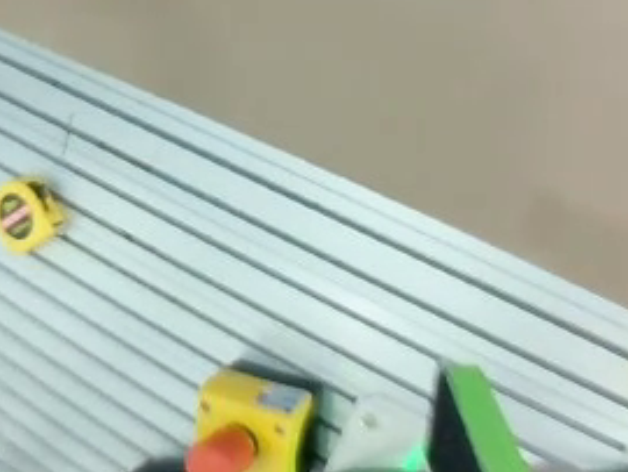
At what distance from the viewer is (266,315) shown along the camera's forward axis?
2.000 feet

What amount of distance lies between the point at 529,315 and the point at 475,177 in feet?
0.58

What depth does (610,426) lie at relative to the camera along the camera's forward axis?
523 mm

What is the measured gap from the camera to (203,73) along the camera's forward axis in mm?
422

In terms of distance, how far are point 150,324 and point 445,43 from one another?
1.242 feet

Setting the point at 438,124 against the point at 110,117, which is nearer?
the point at 438,124

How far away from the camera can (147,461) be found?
0.70 m

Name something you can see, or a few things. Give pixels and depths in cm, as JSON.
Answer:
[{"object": "white ribbed panel", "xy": [150, 252], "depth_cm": 63.9}]

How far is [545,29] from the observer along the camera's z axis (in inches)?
13.74

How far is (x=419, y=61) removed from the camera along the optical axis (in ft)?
1.24

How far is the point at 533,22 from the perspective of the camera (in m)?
0.35

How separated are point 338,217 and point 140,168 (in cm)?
16.1

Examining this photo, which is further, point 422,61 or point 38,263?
point 38,263

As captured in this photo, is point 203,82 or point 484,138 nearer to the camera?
point 484,138

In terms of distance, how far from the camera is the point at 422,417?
575 millimetres

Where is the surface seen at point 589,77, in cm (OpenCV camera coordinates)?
(12.0, -6.5, 34.8)

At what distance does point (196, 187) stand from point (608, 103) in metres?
0.34

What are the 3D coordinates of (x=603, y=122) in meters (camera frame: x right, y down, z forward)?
(0.127, -0.047, 0.351)
